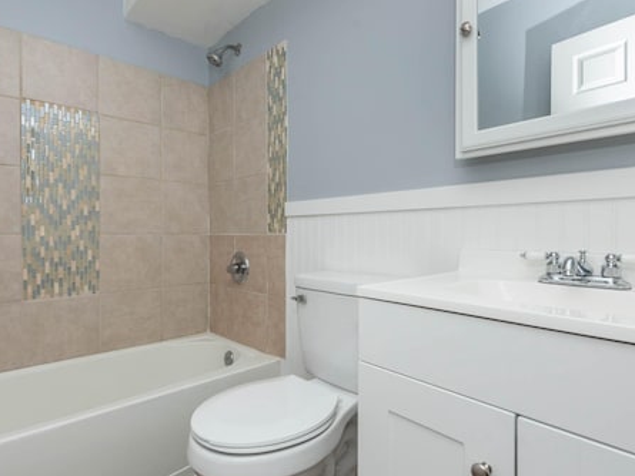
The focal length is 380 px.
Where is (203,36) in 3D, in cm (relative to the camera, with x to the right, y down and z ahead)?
(-64, -113, 215)

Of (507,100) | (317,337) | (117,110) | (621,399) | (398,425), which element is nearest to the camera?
(621,399)

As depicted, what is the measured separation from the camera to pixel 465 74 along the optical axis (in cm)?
110

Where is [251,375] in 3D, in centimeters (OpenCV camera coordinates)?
(-30, 62, 170)

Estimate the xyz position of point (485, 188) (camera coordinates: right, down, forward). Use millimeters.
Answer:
(488, -141, 1099)

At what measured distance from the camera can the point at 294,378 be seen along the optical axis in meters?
1.31

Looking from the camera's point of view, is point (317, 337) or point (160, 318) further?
point (160, 318)

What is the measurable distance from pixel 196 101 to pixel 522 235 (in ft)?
6.26

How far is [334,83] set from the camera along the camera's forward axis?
1558 millimetres

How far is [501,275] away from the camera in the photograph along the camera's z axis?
1043mm

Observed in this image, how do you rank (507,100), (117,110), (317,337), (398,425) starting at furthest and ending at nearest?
(117,110) → (317,337) → (507,100) → (398,425)

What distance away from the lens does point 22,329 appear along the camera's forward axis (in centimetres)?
165

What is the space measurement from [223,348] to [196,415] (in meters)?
1.00

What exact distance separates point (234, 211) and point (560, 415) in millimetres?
1773

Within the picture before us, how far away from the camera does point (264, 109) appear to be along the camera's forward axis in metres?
1.90

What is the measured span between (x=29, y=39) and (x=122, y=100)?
413mm

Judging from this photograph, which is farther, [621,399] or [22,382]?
[22,382]

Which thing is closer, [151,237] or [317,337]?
[317,337]

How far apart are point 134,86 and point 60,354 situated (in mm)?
1371

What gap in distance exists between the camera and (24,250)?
1.66 m

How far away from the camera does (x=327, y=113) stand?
1.59m

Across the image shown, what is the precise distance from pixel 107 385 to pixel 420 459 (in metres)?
1.65

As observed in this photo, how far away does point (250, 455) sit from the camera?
91cm
